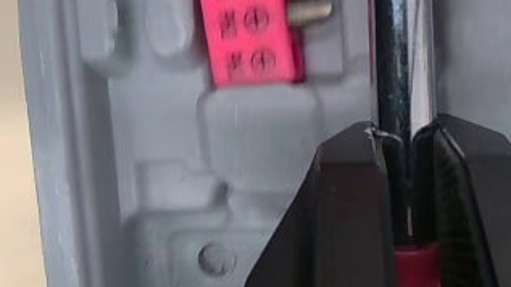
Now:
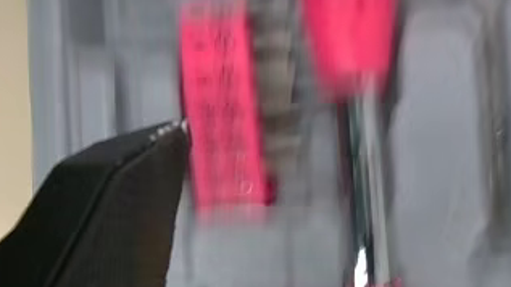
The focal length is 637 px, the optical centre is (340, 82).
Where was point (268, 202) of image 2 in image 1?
[295, 81]
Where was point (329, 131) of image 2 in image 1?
[365, 0]
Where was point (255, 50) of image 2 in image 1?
out of view
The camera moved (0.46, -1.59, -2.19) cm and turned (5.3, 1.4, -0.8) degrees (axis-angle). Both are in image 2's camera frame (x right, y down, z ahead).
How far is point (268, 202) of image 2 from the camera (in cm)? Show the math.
Same point in image 1: (295, 81)
Lens distortion: small
Without the rotation = (295, 81) rotated by (-5.3, -1.4, 0.8) degrees = (279, 139)
Parallax in y = 139 - 202 = -63 px
Pixels from centre = 139 - 82 = 57 px
Depth = (focal length · move down - pixels from centre · move ahead) / parallax = (637 · (-1.59) - 57 · (-2.19)) / (-63) = (-1012.83 - (-124.83)) / (-63) = -888 / (-63) = 14.1 cm
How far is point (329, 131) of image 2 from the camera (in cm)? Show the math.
Same point in image 1: (365, 0)
Lens distortion: small
Without the rotation = (365, 0) rotated by (-5.3, -1.4, 0.8) degrees = (350, 60)
Parallax in y = 60 - 131 = -71 px
Pixels from centre = 60 - 82 = -22 px
Depth = (focal length · move down - pixels from centre · move ahead) / parallax = (637 · (-1.59) - (-22) · (-2.19)) / (-71) = (-1012.83 - 48.18) / (-71) = -1061.01 / (-71) = 14.9 cm
